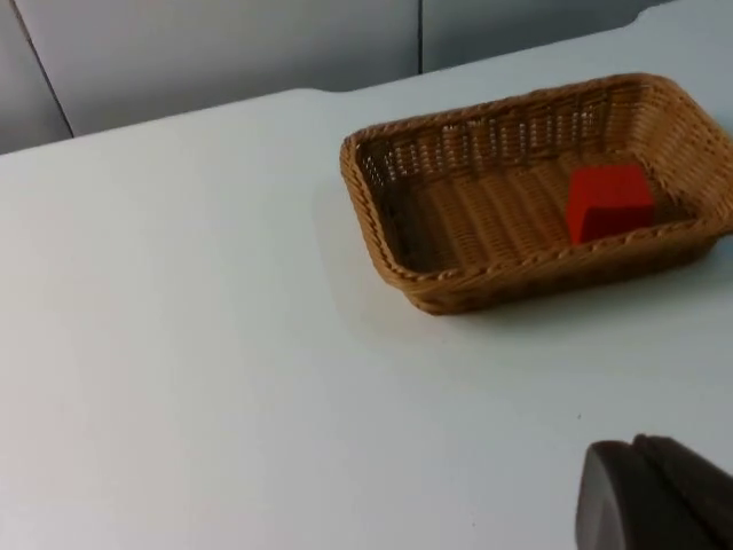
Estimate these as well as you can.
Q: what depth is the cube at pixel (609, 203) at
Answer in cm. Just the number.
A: 54.1
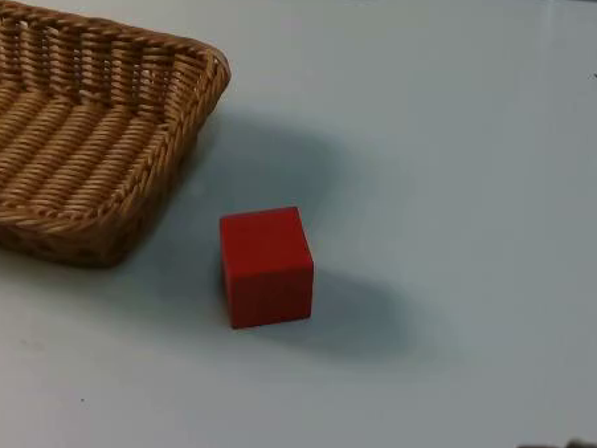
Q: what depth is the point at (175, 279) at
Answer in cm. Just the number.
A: 51.3
